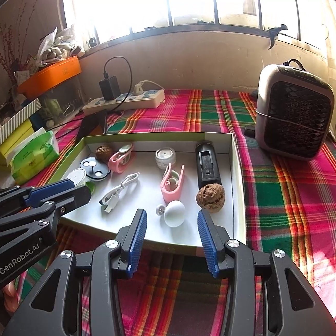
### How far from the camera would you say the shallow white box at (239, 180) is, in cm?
14.2 centimetres.

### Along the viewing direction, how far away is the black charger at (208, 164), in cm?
17.9 centimetres.

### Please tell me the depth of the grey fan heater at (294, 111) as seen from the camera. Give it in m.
0.145 metres.

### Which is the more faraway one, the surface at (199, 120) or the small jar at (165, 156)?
The surface at (199, 120).

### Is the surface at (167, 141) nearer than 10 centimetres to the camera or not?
Nope.

